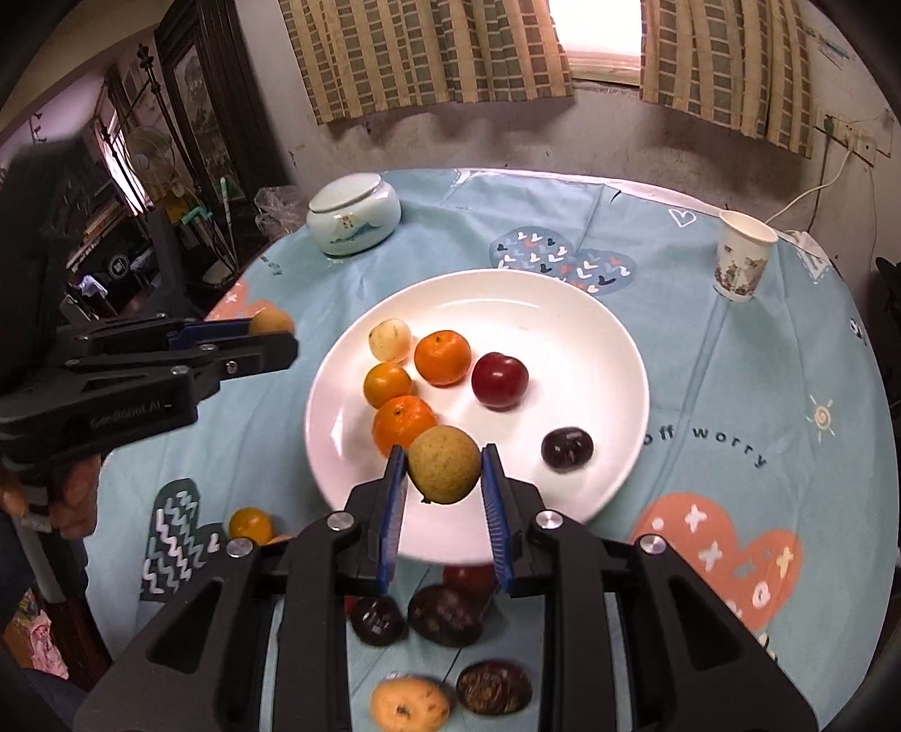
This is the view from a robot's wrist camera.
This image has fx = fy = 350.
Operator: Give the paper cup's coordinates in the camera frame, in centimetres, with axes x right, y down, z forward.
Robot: [29.6, -9.0, 25.7]
